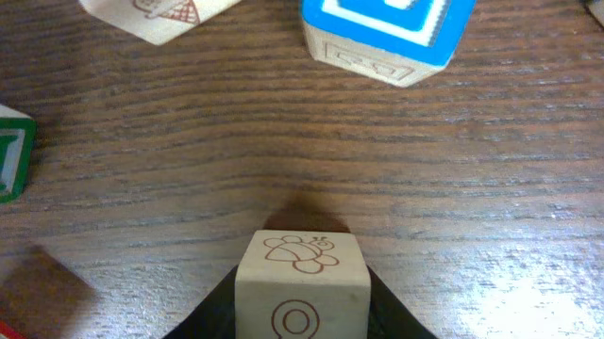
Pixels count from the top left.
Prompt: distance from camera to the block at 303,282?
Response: 68 millimetres

